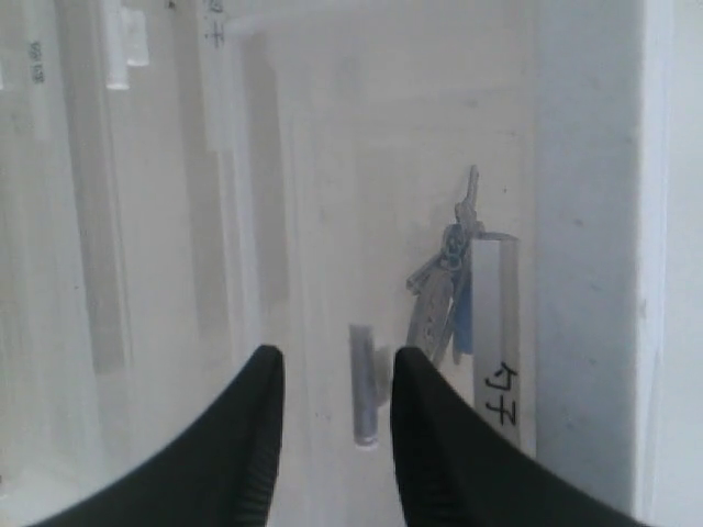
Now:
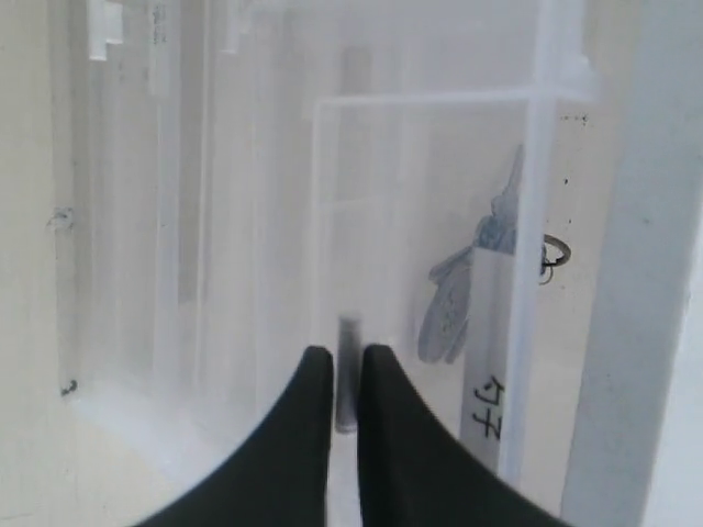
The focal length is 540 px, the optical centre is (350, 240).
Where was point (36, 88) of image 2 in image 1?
out of view
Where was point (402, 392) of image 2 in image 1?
on the gripper
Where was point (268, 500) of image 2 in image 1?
on the gripper
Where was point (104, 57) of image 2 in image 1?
out of view
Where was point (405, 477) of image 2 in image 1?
on the gripper
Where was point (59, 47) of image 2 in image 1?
out of view
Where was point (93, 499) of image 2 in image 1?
out of view
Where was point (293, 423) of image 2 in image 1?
on the gripper
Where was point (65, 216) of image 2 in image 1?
out of view
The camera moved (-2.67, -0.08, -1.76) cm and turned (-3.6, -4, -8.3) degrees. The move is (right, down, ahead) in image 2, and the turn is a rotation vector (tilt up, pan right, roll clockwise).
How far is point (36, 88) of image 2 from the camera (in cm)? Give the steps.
Same point in image 1: out of view, so can't triangulate
Depth by eye ≈ 21.6 cm
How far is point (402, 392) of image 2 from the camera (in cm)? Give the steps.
Same point in image 1: it moves with the camera, so can't triangulate
Depth by eye ≈ 9.6 cm
